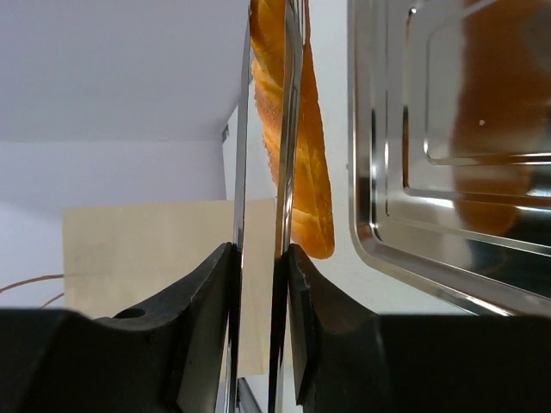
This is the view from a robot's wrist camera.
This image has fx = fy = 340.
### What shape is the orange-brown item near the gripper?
It is long and narrow with a rounded end.

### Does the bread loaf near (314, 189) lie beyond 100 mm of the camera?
Yep.

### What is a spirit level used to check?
It is used to check whether a surface is level or plumb.

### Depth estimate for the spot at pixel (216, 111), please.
813 mm.

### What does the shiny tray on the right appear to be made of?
It appears to be made of polished metal.

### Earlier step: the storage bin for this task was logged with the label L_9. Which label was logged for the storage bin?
L_9

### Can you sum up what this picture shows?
A gripper with black fittings and thin metal strips is over a long orange-brown item, beside a shiny tray on a pale surface.

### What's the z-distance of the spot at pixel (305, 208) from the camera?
153 mm.

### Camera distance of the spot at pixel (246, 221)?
538 mm.

